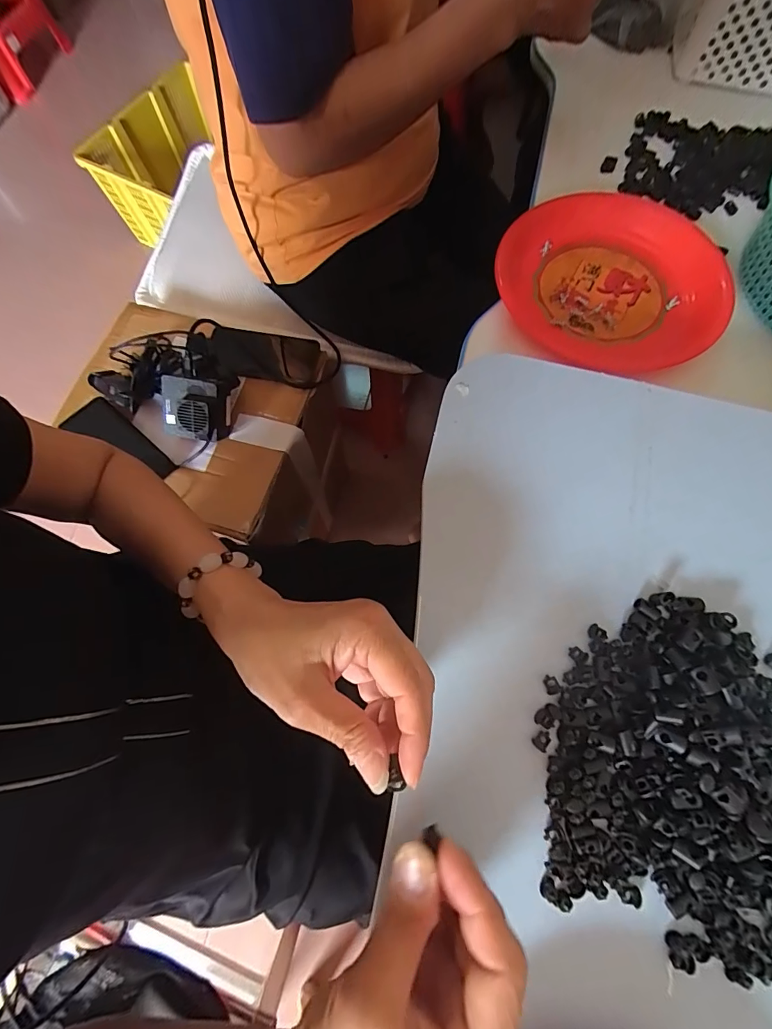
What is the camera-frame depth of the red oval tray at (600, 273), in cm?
43.8
